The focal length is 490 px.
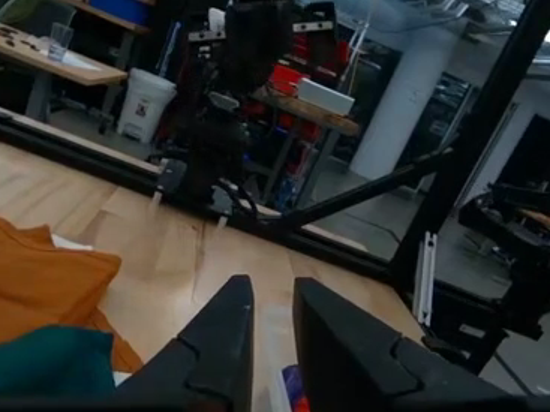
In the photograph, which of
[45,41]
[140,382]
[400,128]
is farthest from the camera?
[400,128]

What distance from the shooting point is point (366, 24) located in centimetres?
549.2

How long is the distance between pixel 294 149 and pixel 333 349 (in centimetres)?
345.6

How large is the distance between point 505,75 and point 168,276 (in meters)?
0.60

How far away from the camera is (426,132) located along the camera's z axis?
5.64m

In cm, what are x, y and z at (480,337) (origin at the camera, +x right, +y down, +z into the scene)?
(36.2, 23.5, 88.8)

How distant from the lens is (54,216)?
1.799 ft

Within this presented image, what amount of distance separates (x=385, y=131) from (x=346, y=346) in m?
5.75

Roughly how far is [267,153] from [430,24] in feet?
10.30

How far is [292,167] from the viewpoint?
351.9 centimetres

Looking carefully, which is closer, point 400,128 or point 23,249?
point 23,249

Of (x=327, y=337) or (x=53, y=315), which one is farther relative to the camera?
(x=53, y=315)

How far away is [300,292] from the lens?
0.323 feet

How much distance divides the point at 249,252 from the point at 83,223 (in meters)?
0.24

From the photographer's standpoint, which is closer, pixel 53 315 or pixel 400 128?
pixel 53 315

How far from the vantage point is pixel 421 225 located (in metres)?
0.83

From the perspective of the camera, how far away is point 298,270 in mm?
726

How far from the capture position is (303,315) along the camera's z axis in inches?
3.73

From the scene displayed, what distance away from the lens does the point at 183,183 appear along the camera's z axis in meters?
0.76

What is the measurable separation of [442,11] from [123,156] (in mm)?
5559

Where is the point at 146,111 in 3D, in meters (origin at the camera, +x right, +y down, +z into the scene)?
(-1.234, -0.899, 4.556)

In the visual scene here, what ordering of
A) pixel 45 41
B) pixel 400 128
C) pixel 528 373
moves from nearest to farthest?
pixel 45 41, pixel 528 373, pixel 400 128

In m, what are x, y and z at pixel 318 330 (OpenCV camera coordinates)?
(0.007, 0.022, 0.086)
